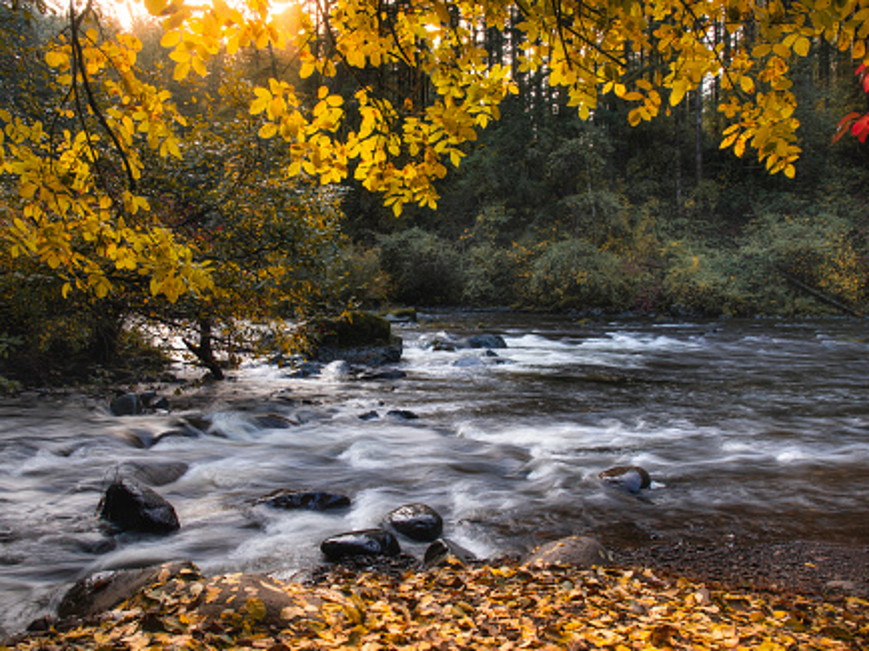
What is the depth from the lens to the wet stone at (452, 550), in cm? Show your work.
Edge pixels: (422, 561), (475, 556)
Actual size across the view: about 38.0 cm
Apparent size = sqrt((475 - 422)^2 + (561 - 556)^2) = 53 px
Focal length: about 600 px
Depth = focal length * actual size / apparent size = 600 * 38.0 / 53 = 430.2 cm
